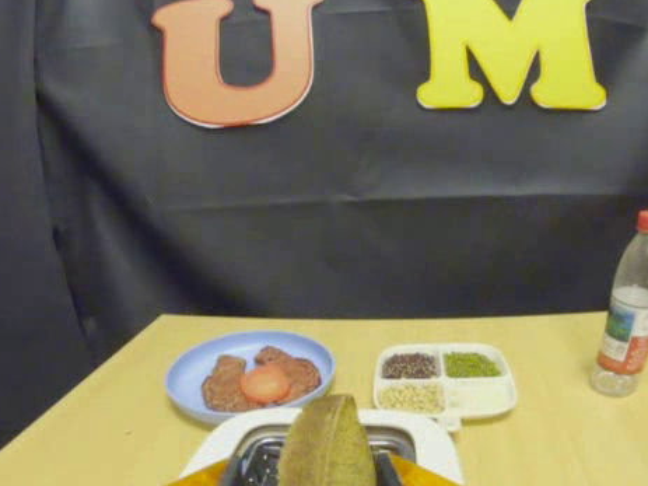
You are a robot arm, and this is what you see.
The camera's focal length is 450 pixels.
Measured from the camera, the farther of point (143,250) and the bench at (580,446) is point (143,250).
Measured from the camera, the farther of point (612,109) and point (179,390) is point (612,109).
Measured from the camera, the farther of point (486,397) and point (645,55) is point (645,55).
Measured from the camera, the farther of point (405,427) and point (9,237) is point (9,237).
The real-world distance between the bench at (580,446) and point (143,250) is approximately 81.0 cm.
